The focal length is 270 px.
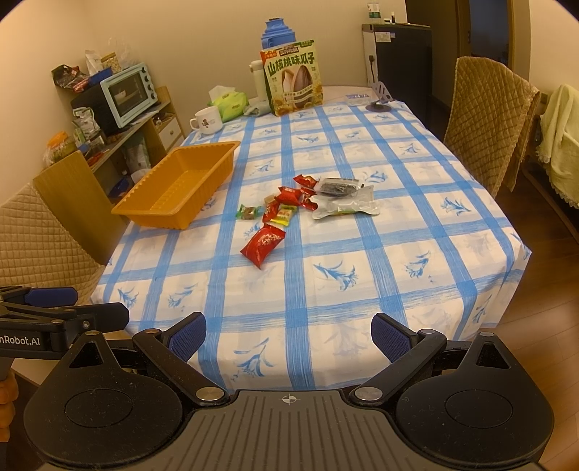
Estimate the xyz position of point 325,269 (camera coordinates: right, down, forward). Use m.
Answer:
(0.051, 0.027, 0.377)

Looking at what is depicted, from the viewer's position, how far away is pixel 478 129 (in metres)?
0.796

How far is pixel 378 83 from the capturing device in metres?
0.714

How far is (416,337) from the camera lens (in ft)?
0.297

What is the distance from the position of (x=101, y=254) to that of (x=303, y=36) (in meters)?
1.580

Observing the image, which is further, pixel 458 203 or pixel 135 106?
pixel 135 106

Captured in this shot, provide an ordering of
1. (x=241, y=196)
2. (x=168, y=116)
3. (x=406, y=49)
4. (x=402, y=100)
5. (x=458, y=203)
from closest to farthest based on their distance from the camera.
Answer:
(x=458, y=203) < (x=241, y=196) < (x=406, y=49) < (x=402, y=100) < (x=168, y=116)

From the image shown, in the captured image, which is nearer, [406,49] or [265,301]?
[265,301]

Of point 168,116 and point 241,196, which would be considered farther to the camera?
point 168,116

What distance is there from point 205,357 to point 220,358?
0.071 ft

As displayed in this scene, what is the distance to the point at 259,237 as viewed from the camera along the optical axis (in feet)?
1.311

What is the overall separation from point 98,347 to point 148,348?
0.018 metres

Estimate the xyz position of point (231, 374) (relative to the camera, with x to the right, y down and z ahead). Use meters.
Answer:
(-0.072, 0.154, 0.307)

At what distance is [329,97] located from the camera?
36.01 inches

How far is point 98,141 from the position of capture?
938mm

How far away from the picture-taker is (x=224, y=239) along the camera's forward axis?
18.05 inches

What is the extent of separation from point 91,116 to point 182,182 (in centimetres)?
93.4

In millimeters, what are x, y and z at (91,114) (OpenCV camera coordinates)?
(-986, -679, 955)

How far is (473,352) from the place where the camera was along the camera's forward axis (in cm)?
6.6

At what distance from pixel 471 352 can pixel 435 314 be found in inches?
10.54

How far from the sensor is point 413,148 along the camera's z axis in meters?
0.569

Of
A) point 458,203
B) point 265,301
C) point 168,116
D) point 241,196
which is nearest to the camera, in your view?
point 265,301

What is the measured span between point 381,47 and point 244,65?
777 mm
